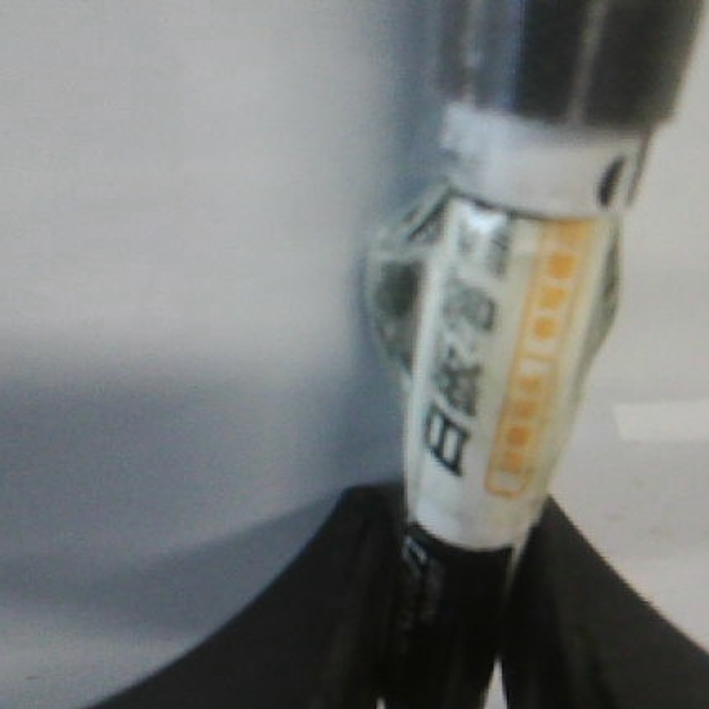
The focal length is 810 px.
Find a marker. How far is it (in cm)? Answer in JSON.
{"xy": [494, 280], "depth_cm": 7.7}
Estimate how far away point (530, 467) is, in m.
0.089
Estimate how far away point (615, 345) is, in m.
0.114
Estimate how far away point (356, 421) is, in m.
0.116
